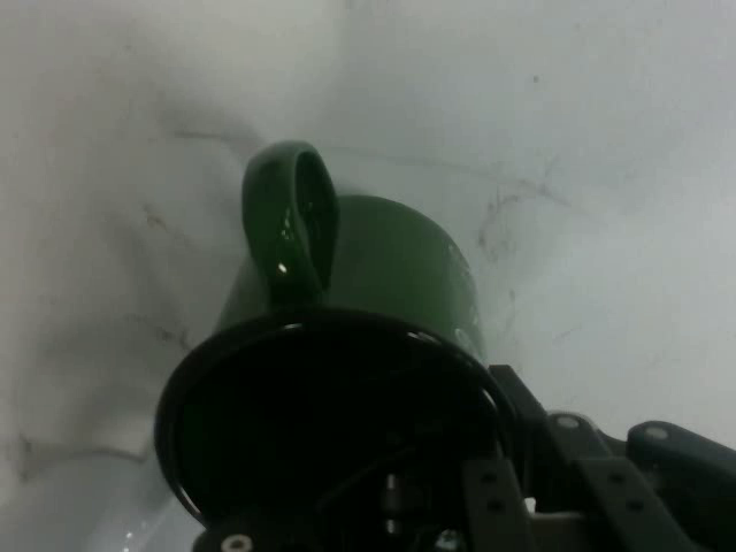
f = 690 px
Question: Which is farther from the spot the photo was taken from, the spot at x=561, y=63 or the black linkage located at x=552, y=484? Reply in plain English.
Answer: The spot at x=561, y=63, it's more distant.

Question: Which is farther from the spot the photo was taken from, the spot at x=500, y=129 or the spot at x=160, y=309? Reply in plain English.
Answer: The spot at x=160, y=309, it's more distant.

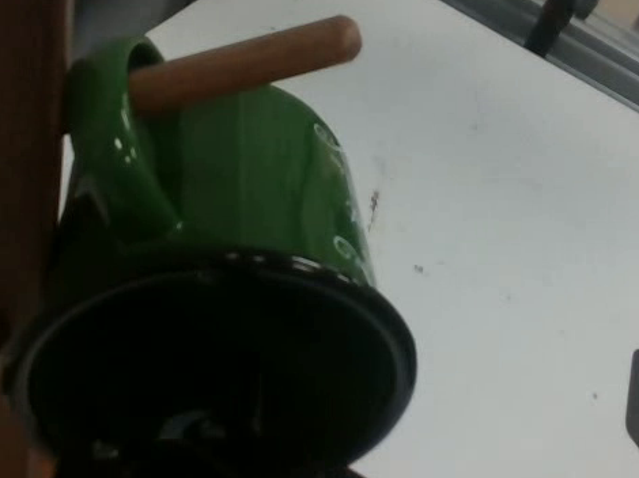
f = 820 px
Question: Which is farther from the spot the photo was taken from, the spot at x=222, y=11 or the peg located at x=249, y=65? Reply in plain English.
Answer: The spot at x=222, y=11, it's more distant.

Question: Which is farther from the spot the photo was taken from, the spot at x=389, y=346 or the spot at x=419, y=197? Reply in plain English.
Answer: The spot at x=419, y=197, it's more distant.

